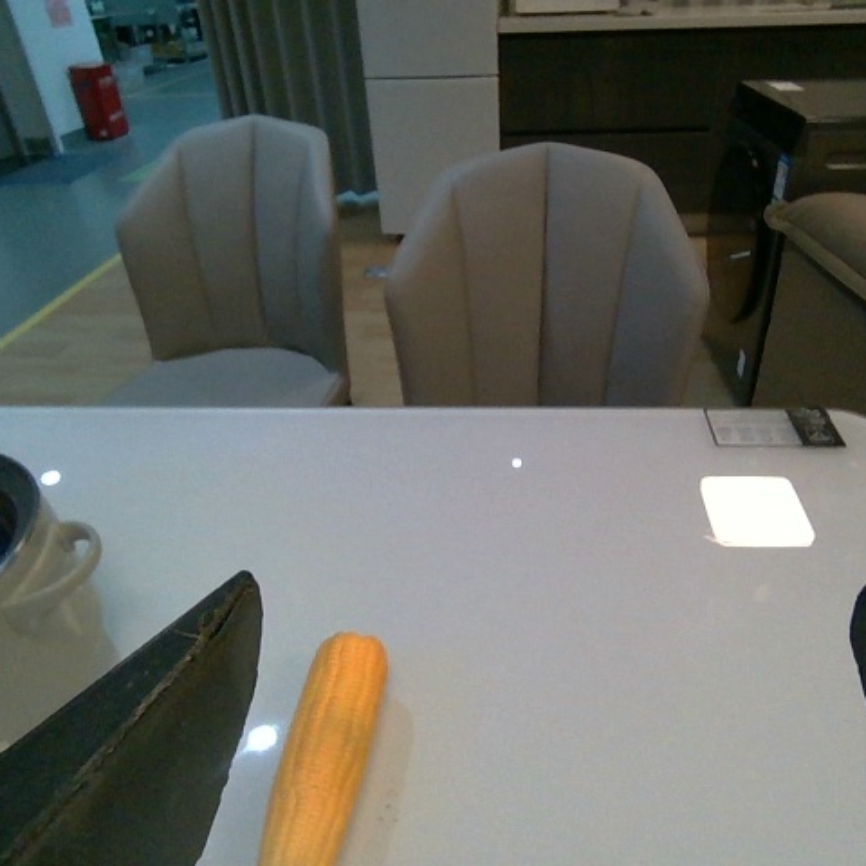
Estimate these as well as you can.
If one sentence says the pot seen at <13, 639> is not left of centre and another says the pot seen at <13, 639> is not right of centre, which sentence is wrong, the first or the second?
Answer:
the first
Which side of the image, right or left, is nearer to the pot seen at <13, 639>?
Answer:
left
